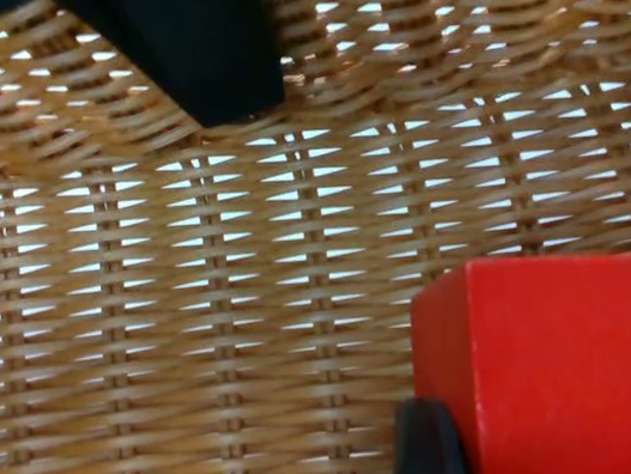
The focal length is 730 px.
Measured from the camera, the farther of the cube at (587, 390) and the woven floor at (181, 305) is the woven floor.
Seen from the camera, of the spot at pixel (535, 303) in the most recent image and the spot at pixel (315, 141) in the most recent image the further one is the spot at pixel (315, 141) in the most recent image.
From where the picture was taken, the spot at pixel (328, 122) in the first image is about 187 millimeters away.
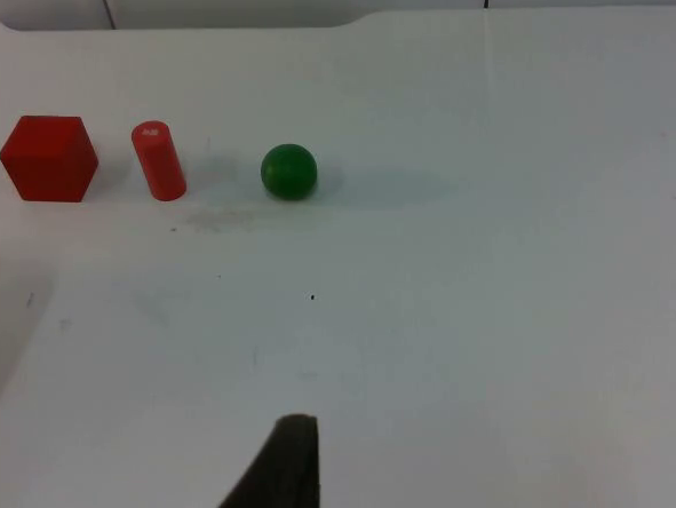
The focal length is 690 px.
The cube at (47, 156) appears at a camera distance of 536 millimeters.
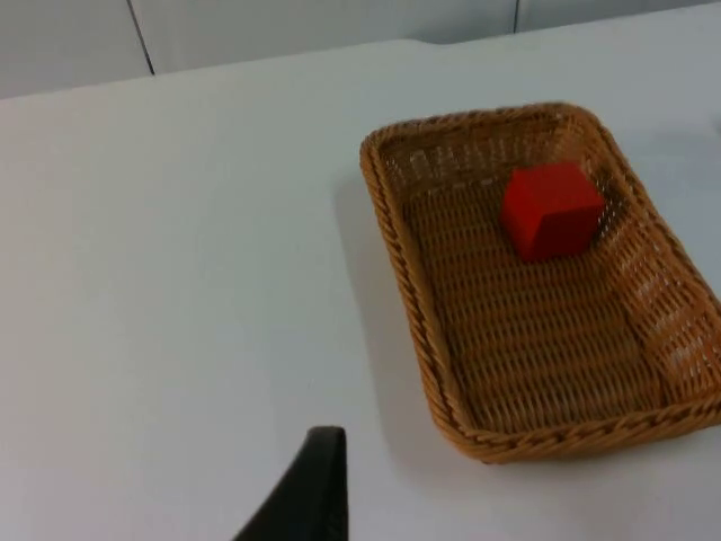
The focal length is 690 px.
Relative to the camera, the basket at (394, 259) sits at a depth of 448 millimeters.
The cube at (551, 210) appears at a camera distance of 470 millimeters.
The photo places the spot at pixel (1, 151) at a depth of 654 millimeters.
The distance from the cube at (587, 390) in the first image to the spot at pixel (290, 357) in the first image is 96 millimeters.
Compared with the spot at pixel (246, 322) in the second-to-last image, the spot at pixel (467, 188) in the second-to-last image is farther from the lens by 76 millimeters.
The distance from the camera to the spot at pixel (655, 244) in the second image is 509 millimeters.
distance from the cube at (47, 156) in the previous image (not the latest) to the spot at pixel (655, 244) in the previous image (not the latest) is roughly 456 millimeters
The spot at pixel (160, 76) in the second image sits 684 millimeters from the camera.
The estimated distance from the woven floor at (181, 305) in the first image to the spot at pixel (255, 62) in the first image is 65 millimeters.
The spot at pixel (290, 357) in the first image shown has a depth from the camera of 177 millimeters.
